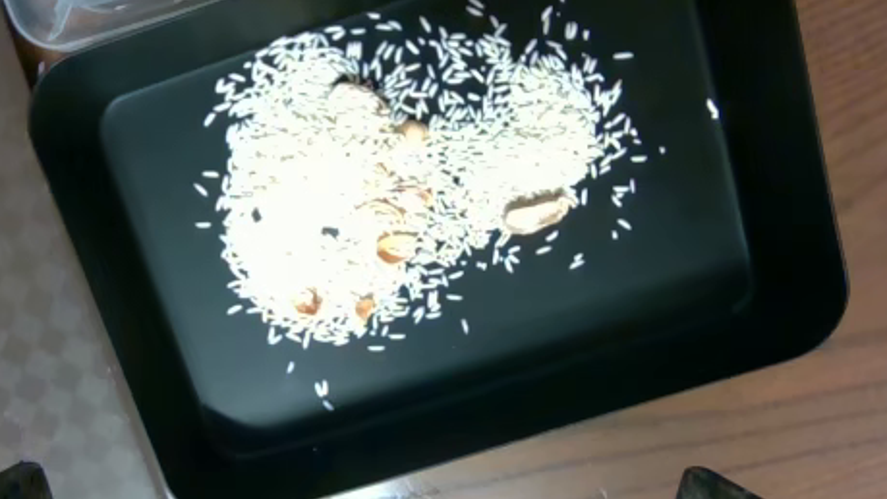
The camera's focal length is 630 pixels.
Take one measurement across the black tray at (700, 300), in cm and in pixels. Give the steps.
Actual size ≈ 27.4 cm
Edges: (97, 299), (808, 87)
Size in pixels = √((808 − 97)² + (299 − 87)²) = 742 px
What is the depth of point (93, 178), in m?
0.26
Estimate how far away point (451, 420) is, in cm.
27.1
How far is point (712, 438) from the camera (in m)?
0.28
